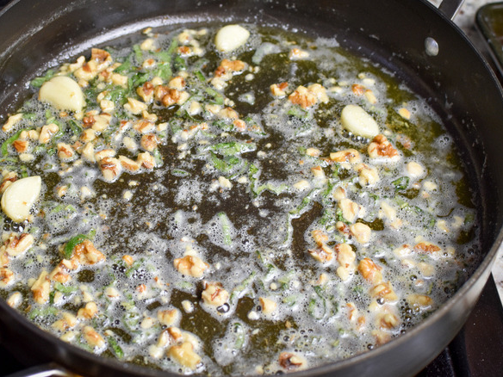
Question: How long is the halved garlic clove at x=63, y=94 please? I need it in cm.
Answer: Around 2.4 cm

Question: Do you know how wide the halved garlic clove at x=63, y=94 is? I need it in cm.
Answer: Around 1.7 cm

Question: Could you estimate how far the halved garlic clove at x=63, y=94 is from the camera? I need it in cm.
Answer: Around 46.0 cm

